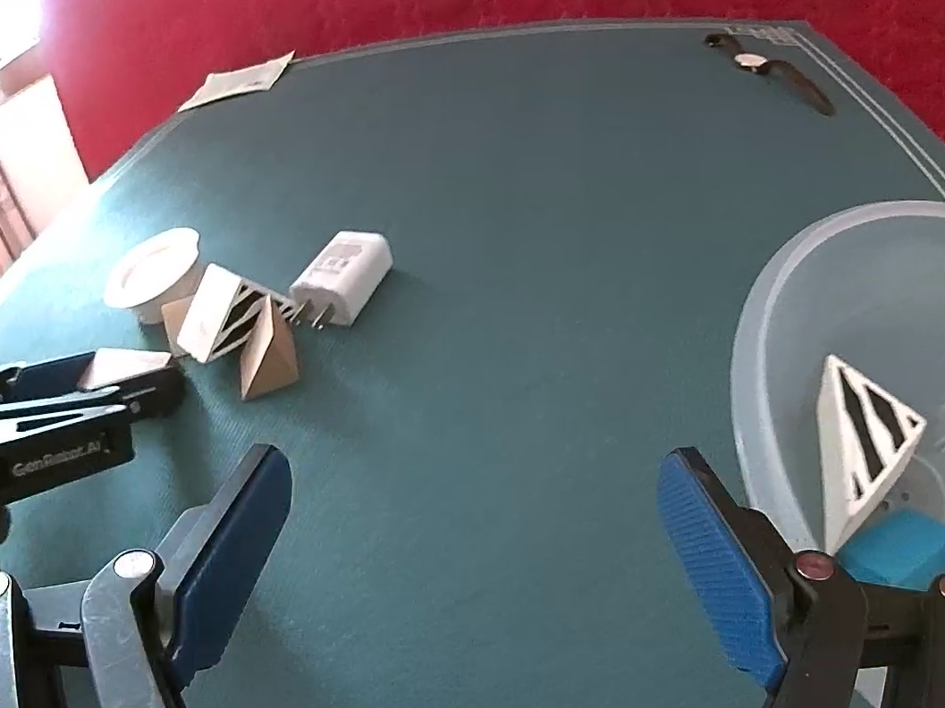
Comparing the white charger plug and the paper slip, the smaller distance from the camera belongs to the white charger plug.
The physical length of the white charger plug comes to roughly 47 millimetres.
